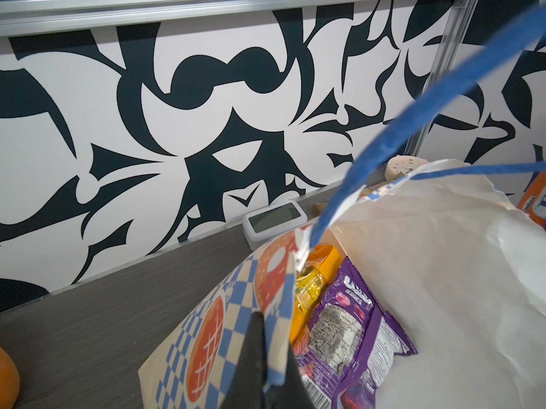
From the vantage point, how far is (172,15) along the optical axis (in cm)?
31.4

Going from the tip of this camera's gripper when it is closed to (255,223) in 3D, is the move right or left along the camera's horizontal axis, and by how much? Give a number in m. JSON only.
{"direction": "left", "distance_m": 0.034}

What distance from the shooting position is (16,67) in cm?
28.0

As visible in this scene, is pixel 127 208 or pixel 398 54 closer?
pixel 127 208

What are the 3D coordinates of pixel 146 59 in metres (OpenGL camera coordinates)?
(-0.202, 0.216, -0.345)

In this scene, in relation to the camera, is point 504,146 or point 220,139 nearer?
point 220,139

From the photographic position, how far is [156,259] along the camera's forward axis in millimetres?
486

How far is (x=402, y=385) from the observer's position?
0.822 ft

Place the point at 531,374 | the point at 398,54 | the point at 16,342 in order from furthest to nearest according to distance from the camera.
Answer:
the point at 398,54
the point at 16,342
the point at 531,374

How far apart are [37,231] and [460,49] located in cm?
105.9

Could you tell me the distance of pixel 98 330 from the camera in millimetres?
380

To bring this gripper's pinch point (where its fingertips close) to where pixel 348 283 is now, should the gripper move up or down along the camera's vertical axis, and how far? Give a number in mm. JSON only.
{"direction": "down", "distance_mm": 40}

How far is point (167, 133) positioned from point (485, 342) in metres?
0.50

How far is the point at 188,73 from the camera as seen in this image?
1.260 feet

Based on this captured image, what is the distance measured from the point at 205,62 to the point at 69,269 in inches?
18.75

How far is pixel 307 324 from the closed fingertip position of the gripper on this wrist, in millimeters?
190

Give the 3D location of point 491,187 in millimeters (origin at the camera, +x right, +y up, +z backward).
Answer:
(165, 12, -181)

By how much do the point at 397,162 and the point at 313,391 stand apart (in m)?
0.65

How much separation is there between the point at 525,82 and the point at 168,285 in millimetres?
892

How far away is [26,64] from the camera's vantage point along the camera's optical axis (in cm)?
28.4

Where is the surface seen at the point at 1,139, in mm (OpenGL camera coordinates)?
(-394, 89, -309)

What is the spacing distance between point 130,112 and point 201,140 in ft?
0.43

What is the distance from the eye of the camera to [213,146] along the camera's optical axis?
47.8cm

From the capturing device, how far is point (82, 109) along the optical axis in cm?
33.8

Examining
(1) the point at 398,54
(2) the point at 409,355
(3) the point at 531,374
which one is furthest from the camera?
(1) the point at 398,54

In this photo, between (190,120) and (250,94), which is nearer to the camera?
(190,120)

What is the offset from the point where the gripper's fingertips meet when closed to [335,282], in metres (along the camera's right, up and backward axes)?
(0.078, -0.039, -0.182)
